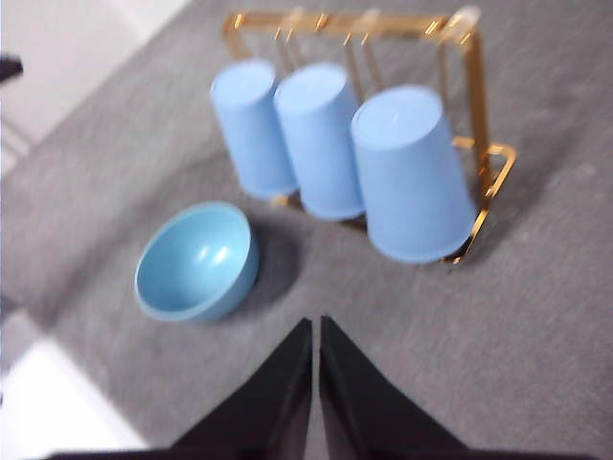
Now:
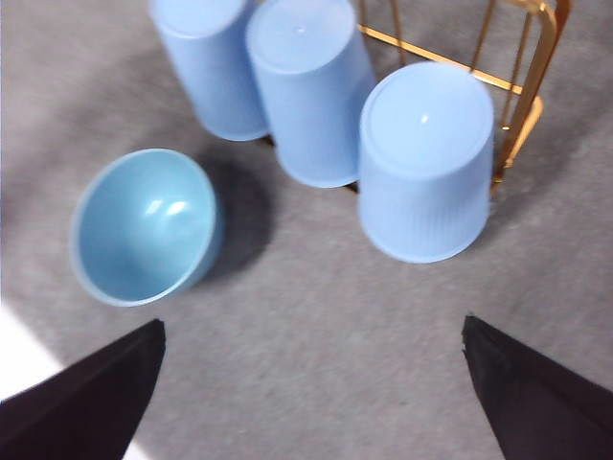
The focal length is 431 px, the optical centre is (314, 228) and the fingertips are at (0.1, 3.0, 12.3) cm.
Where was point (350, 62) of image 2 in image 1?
[345, 103]
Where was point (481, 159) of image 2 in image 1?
[438, 132]
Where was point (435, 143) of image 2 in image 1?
[404, 125]
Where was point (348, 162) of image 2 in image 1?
[355, 191]
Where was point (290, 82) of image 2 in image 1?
[304, 119]
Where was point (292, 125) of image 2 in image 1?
[309, 157]
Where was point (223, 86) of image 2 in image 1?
[261, 147]
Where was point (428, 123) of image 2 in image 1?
[398, 117]
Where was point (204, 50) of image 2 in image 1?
[247, 112]
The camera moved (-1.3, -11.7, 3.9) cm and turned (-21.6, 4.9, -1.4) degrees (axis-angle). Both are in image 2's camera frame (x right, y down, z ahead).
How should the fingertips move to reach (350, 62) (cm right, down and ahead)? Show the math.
In image 1: (345, 103)
Lens distortion: small
With the camera's turn undone = (345, 103) rotated by (21.6, -4.9, 1.4) degrees = (316, -105)
Shift in y = -105 - 62 = -167 px
Pixels from centre = -105 - 228 = -333 px
Depth = (focal length × move down - pixels from centre × move ahead) / shift = (431 × (-11.7) - (-333) × 3.9) / (-167) = (-5042.7 - (-1298.7)) / (-167) = -3744 / (-167) = 22.4 cm
Right of the camera = (x - centre x) × depth / focal length = (350 - 314) × 22.4 / 431 = 1.9 cm
Down from the camera = (y - centre y) × depth / focal length = (62 - 228) × 22.4 / 431 = -8.6 cm
Offset = (right, down, depth) - fingertips = (1.9, -8.6, 22.4) - (0.1, 3.0, 12.3) = (1.8, -11.6, 10.1) cm
Would the fingertips close on that exact spot? no
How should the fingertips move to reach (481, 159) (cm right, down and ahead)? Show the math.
In image 1: (438, 132)
Lens distortion: small
With the camera's turn undone = (438, 132) rotated by (21.6, -4.9, 1.4) degrees = (421, -56)
Shift in y = -56 - 159 = -215 px
Pixels from centre = -56 - 228 = -284 px
Depth = (focal length × move down - pixels from centre × move ahead) / shift = (431 × (-11.7) - (-284) × 3.9) / (-215) = (-5042.7 - (-1107.6)) / (-215) = -3935.1 / (-215) = 18.3 cm
Right of the camera = (x - centre x) × depth / focal length = (481 - 314) × 18.3 / 431 = 7.1 cm
Down from the camera = (y - centre y) × depth / focal length = (159 - 228) × 18.3 / 431 = -2.9 cm
Offset = (right, down, depth) - fingertips = (7.1, -2.9, 18.3) - (0.1, 3.0, 12.3) = (7.0, -5.9, 6.0) cm
Would the fingertips close on that exact spot? no
